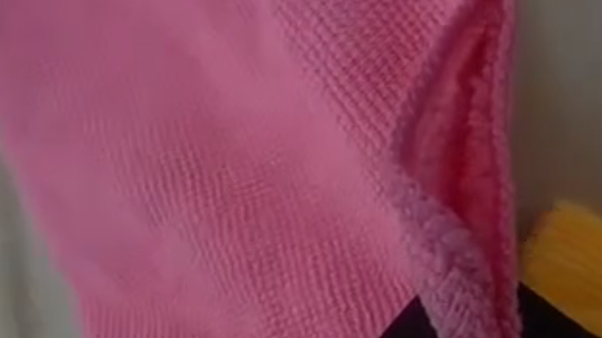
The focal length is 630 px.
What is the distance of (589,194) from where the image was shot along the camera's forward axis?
4.89 inches

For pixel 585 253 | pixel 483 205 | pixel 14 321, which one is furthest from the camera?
pixel 14 321

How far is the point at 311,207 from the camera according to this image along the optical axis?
0.443ft

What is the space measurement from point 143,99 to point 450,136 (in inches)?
3.38

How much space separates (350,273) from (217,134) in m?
0.045

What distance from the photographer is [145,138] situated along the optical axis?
6.15 inches

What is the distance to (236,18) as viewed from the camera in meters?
0.145

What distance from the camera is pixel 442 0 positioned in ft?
0.350

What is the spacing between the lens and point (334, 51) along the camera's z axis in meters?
0.111

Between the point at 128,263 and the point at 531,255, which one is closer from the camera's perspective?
the point at 531,255

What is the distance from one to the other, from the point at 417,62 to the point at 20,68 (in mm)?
114

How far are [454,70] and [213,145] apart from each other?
6.5cm

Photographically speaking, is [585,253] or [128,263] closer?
[585,253]

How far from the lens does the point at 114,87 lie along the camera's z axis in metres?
0.162

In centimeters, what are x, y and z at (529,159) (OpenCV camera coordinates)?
(4.9, -0.2, 13.0)

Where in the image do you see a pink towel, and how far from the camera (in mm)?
(247, 130), 144 mm

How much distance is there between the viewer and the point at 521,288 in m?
0.089

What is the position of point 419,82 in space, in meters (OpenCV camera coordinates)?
(0.020, -0.014, 0.101)
